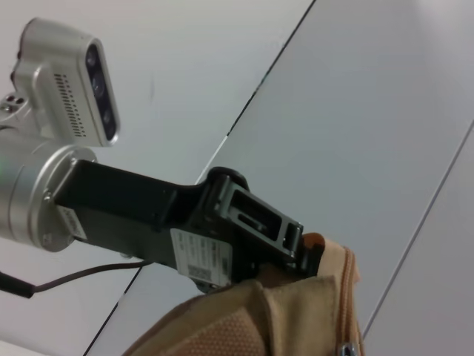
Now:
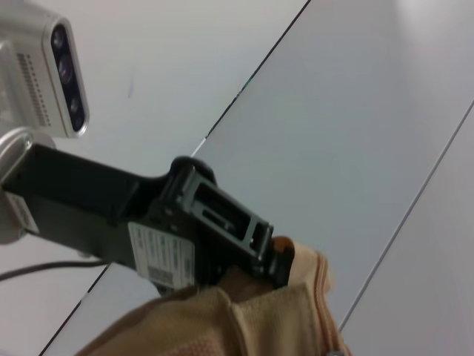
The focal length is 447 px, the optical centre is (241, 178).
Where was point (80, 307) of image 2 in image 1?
[118, 308]
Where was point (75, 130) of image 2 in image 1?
[108, 139]
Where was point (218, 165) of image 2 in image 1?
[240, 162]
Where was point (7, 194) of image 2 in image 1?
[58, 207]
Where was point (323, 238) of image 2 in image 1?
[350, 227]
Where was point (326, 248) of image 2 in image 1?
[353, 237]
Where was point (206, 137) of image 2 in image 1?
[227, 134]
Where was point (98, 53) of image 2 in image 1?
[119, 62]
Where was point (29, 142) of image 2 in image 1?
[74, 159]
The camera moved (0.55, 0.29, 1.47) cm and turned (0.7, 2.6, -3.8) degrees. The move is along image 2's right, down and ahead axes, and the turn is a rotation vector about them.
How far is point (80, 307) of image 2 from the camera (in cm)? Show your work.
In image 1: (118, 308)
Lens distortion: small
With the camera's turn undone = (118, 308) rotated by (-0.7, -2.6, 3.8) degrees = (87, 307)
Shift in x = 87 - 80 = 7 px, too small to triangulate
Depth by eye: about 72.4 cm
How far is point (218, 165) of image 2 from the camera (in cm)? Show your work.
In image 1: (240, 162)
Lens distortion: small
With the camera's turn undone = (240, 162) rotated by (-0.7, -2.6, 3.8) degrees = (221, 167)
Shift in x = 221 - 218 = 3 px, too small to triangulate
Depth by eye: about 74.6 cm
